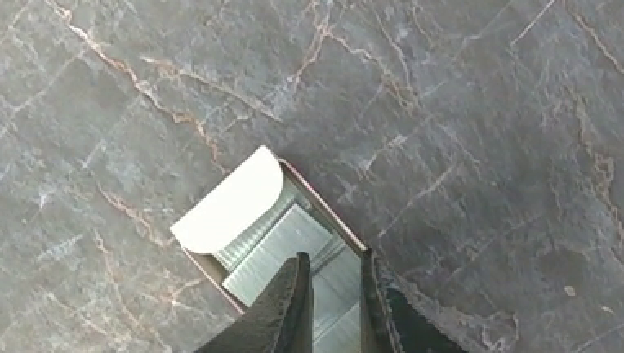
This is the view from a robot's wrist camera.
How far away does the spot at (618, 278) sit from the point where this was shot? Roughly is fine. 19 centimetres.
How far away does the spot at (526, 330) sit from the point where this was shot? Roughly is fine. 19 centimetres.
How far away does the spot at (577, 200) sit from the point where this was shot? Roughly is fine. 18 centimetres.
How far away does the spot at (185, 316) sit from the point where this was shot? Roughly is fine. 18 centimetres.
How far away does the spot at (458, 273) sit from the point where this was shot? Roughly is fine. 18 centimetres.
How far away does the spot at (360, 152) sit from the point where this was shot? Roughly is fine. 18 centimetres.
